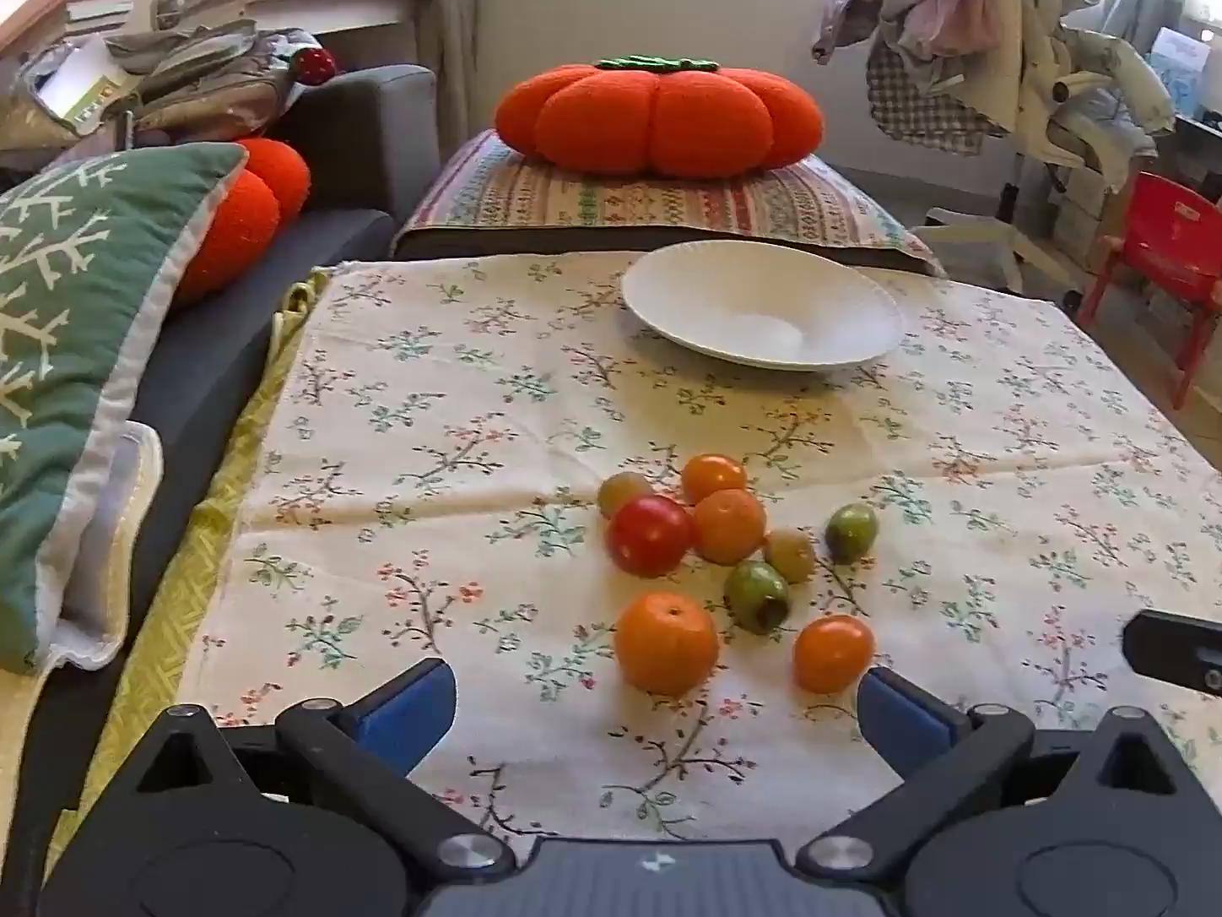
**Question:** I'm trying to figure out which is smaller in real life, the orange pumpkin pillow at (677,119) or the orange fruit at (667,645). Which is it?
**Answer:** orange fruit

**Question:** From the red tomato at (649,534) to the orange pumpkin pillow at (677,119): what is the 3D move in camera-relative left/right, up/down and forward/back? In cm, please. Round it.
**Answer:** right: 2, then up: 39, then forward: 21

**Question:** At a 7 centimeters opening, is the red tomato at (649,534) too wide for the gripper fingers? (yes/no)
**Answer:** no

